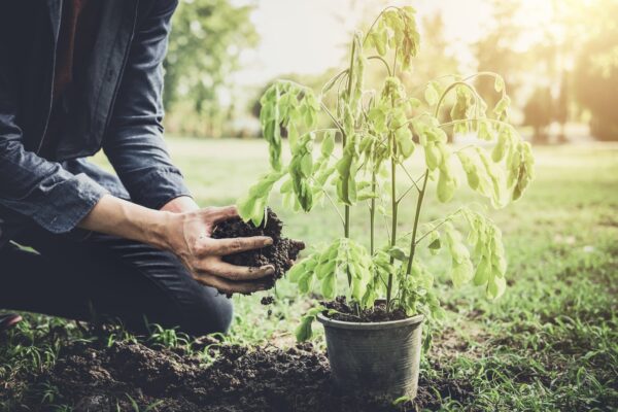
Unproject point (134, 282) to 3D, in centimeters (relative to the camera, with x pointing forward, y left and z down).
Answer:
(311, 91, 40)

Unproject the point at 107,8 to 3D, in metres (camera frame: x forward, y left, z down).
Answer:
(2.94, 0.99, -0.97)

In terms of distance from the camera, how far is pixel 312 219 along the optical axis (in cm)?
695

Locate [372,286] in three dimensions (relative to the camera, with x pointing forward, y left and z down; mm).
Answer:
(2025, -215, 274)

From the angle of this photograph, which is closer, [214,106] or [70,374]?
[70,374]

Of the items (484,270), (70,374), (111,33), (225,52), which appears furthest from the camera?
(225,52)

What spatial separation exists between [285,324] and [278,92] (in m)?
1.74

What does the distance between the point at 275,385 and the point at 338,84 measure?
1.16m

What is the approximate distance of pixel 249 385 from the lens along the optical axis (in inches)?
91.6

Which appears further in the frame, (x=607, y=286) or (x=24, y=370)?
(x=607, y=286)

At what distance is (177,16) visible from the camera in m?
37.2

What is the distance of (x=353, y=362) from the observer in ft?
6.93

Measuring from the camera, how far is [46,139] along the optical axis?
9.77 feet

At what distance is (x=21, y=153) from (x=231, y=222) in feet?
2.98

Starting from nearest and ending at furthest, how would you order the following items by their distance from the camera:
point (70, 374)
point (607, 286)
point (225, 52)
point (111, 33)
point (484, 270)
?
point (484, 270) < point (70, 374) < point (111, 33) < point (607, 286) < point (225, 52)

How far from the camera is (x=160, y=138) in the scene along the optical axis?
3.29m

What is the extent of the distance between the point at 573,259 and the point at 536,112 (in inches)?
1491

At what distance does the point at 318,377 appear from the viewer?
238cm

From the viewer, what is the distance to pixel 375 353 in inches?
82.0

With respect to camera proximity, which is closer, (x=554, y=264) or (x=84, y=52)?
(x=84, y=52)

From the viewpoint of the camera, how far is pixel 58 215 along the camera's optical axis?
238 cm

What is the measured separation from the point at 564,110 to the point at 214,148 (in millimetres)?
25375

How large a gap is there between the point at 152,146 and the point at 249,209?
1.43 meters
